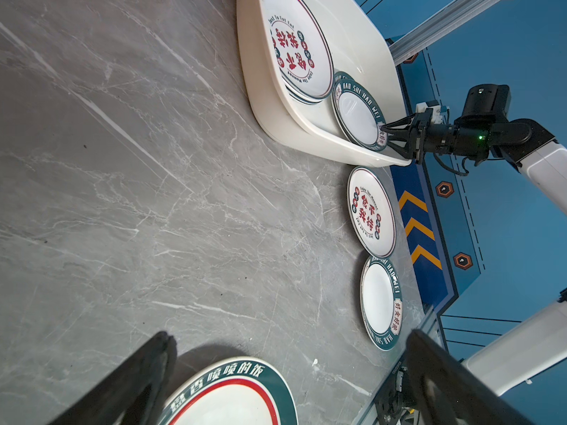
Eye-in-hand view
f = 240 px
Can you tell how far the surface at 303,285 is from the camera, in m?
0.374 m
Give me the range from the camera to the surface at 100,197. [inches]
8.8 in
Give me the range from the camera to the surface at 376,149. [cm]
56.2 cm
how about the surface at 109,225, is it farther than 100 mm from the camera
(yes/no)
Yes
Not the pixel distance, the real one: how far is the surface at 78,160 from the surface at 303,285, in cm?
30.4 cm
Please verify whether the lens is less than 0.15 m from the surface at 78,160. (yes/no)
No
